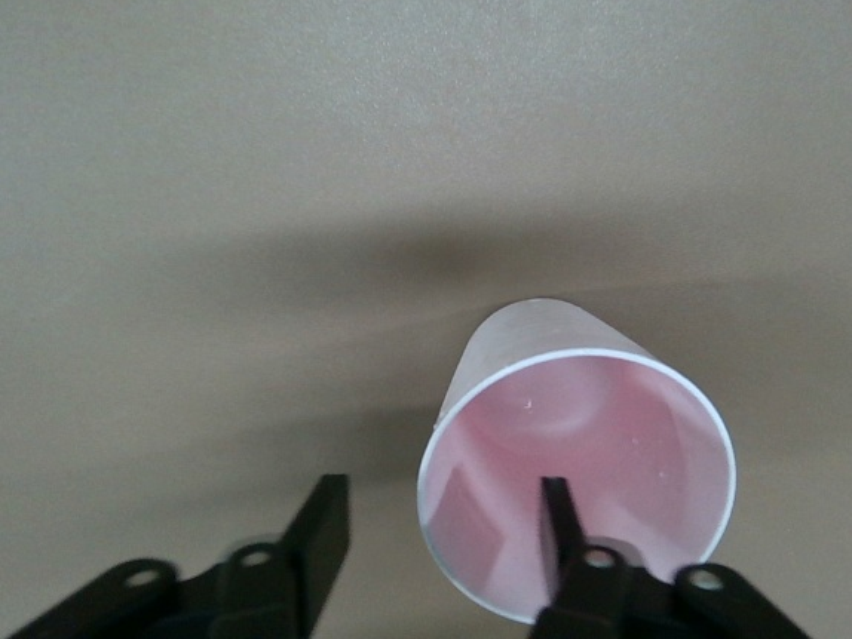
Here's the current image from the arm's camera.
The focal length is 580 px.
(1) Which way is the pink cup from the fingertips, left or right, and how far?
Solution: Right 39 mm.
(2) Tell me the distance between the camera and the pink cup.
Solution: Approx. 215 mm.
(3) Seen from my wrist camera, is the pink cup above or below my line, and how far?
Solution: Up 18 mm.
